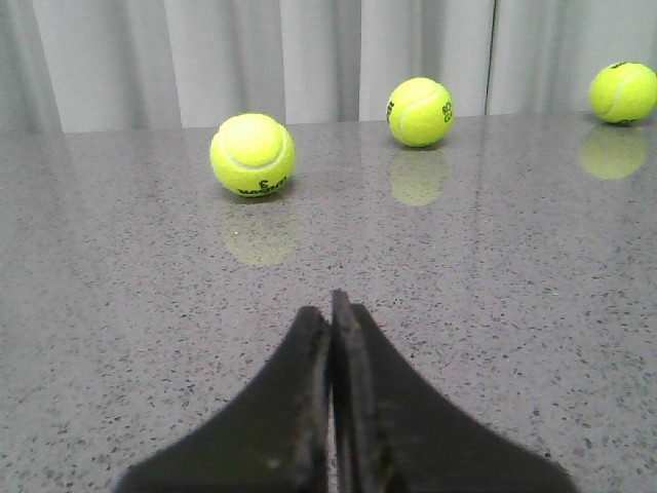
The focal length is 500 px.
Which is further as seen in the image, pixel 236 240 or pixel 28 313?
pixel 236 240

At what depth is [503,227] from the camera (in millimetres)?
344

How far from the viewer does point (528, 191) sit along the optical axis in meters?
0.398

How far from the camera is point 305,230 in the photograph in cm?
36.2

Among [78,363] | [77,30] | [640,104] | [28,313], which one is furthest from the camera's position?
[77,30]

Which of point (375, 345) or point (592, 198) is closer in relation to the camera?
point (375, 345)

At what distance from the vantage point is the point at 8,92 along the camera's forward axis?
64.4 centimetres

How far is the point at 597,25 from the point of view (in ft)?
2.003

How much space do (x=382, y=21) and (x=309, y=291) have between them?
0.429m

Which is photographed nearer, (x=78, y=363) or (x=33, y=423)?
(x=33, y=423)

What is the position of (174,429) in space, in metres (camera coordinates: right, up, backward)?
(-0.062, -0.082, -0.202)

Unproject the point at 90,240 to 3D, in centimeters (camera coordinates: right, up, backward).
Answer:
(-17.4, -1.3, -37.0)

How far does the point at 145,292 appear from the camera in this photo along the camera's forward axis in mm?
298

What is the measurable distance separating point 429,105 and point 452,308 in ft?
0.935

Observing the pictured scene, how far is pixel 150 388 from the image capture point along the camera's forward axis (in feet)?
0.735

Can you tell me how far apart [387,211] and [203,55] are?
1.220 ft

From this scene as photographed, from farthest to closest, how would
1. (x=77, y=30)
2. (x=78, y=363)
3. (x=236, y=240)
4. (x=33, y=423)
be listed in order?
(x=77, y=30)
(x=236, y=240)
(x=78, y=363)
(x=33, y=423)

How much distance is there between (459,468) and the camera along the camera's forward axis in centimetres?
5.9

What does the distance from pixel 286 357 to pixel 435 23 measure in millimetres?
603

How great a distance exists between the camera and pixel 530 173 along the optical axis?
434mm

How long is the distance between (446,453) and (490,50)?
632 mm

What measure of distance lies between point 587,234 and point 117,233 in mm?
328

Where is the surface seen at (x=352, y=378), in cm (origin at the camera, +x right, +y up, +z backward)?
(0.4, -2.7, -8.9)
